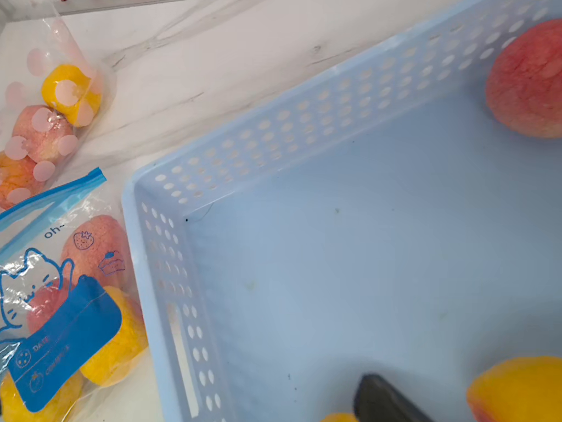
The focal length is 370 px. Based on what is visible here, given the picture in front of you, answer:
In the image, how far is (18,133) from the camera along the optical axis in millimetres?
312

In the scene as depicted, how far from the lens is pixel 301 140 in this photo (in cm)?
30.3

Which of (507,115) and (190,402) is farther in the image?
(507,115)

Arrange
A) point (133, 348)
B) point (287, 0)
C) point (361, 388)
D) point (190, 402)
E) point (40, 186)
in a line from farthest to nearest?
1. point (287, 0)
2. point (40, 186)
3. point (133, 348)
4. point (190, 402)
5. point (361, 388)

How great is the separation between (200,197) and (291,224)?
7.9 centimetres

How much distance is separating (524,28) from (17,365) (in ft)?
1.364

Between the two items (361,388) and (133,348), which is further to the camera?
(133,348)

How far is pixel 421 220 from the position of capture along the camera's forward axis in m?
0.305

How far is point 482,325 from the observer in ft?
0.923

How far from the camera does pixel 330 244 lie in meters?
0.309

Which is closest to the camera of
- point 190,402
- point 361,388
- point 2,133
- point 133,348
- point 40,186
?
point 361,388

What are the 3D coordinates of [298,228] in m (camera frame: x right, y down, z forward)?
(0.011, 0.013, 0.316)

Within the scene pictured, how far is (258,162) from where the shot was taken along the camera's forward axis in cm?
30.5

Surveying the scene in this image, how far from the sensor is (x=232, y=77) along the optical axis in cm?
37.8

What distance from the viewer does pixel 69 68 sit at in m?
0.325

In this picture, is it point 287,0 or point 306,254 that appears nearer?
point 306,254

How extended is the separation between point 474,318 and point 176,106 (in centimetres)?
29.8

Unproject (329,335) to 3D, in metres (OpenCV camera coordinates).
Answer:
(0.030, 0.082, 0.290)

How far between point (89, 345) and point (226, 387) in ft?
0.352

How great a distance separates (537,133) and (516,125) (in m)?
0.013

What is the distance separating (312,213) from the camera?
31.8 centimetres

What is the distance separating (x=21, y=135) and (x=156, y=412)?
0.901 ft

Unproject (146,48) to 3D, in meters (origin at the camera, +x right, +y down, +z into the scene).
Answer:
(-0.160, -0.185, 0.414)
